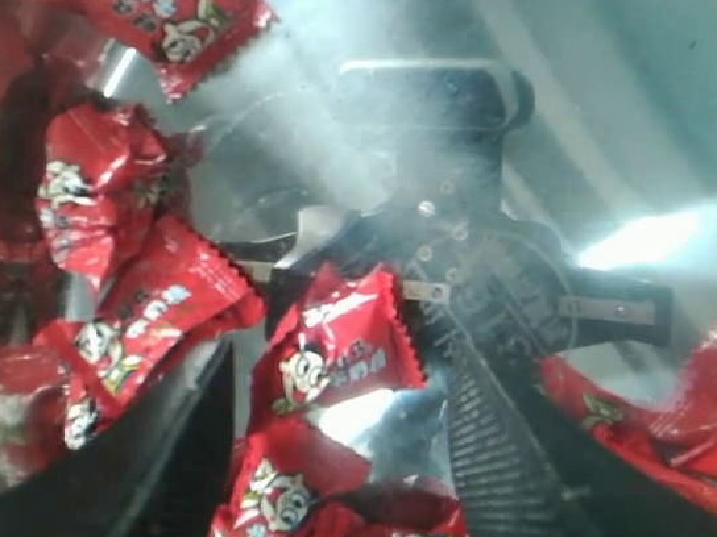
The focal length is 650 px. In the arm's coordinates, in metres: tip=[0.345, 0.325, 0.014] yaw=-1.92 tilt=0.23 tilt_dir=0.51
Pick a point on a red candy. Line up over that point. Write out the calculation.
Red candy: pixel (338, 359)
Where the gripper would land: (354, 361)
Gap right in the picture ≈ -0.003 m
Gap up in the picture ≈ 0.000 m
Picture right, in the arm's axes = (cos(yaw), sin(yaw)) = (cos(-1.92), sin(-1.92)) = (-0.342, -0.940)
Picture up, in the arm's axes = (-sin(yaw), cos(yaw)) = (0.940, -0.342)
Move = gap right × picture right + gap up × picture up = -0.003 × (-0.342, -0.940) + 0.000 × (0.940, -0.342) = (0.001, 0.003) m
Goal = tip + move = (0.345, 0.325) + (0.001, 0.003) = (0.346, 0.328) m
Distance to move = √(0.001² + 0.003²) = 0.003 m
Lined up before moving (within 0.02 m)? 0.003 < 0.02, so yes
